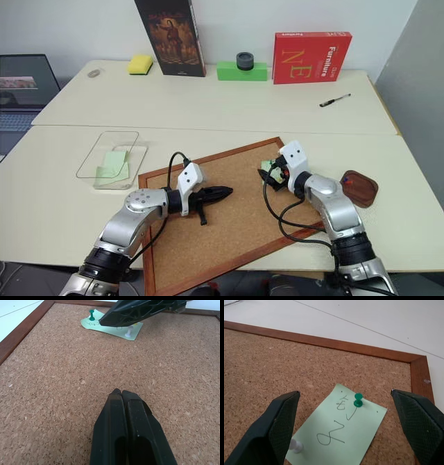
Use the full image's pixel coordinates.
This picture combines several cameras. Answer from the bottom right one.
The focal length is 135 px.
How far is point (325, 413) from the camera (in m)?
0.114
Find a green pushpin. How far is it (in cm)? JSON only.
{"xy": [358, 400], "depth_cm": 12.0}
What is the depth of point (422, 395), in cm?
12.3
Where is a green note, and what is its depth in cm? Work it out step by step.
Position in the image: (341, 434)
Edge pixels: (307, 419), (366, 451)
Apparent span = √((366 − 307)² + (451 − 419)²) = 67 px
True span ≈ 5.1 cm
Depth = focal length × true span ÷ apparent span = 135 × 5.1 ÷ 67 = 10.3 cm
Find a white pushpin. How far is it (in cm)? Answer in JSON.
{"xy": [295, 446], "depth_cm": 9.3}
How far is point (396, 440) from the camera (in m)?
0.100
